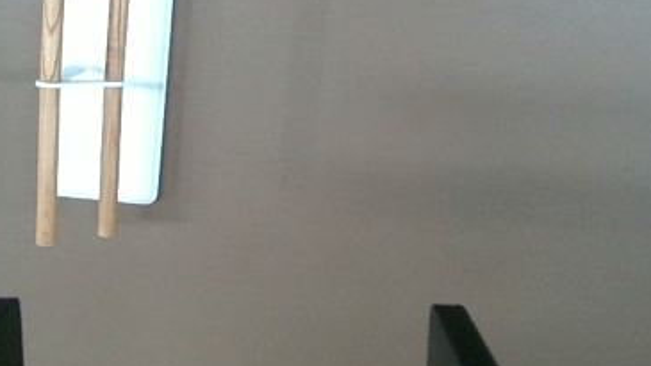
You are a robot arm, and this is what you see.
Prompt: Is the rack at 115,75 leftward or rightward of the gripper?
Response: Left.

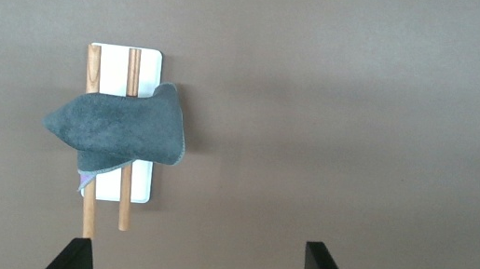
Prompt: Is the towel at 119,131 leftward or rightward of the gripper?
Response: Left.

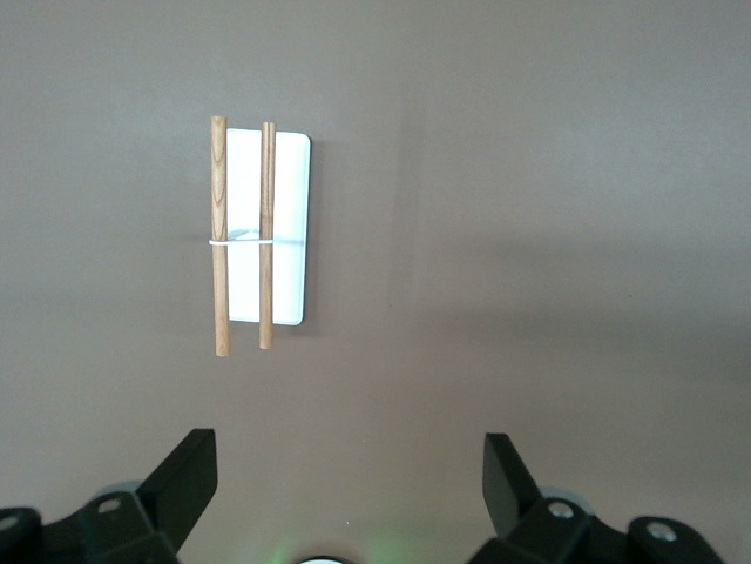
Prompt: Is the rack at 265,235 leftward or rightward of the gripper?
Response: Left.

